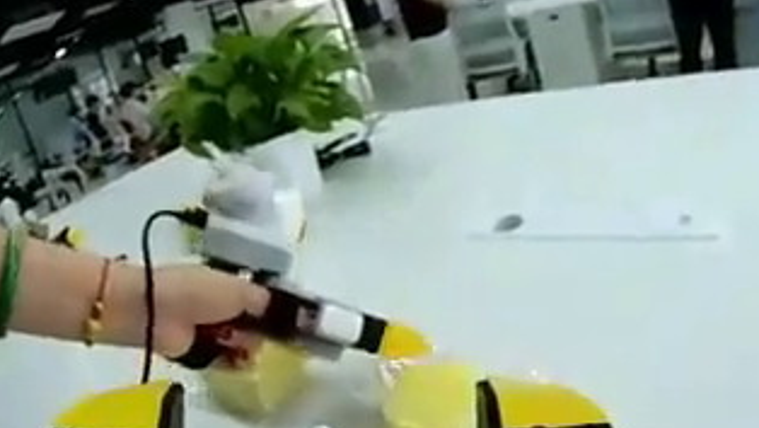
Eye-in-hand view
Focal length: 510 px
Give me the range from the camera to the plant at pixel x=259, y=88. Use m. 0.831 meters.
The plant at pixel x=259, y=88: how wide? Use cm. 18.4 centimeters.
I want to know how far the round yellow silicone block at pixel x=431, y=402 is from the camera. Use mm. 304 millimeters.
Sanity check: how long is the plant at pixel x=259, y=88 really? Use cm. 37.3 centimeters.
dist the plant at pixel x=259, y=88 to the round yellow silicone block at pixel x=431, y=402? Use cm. 62.4 centimeters.
